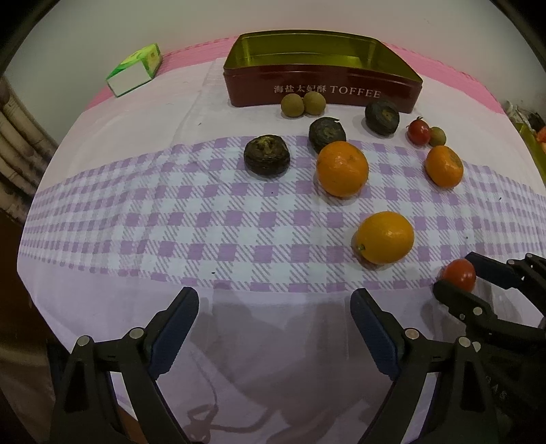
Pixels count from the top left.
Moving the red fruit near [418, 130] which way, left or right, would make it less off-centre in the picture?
left
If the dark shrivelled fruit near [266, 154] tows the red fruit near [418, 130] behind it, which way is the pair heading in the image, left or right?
left
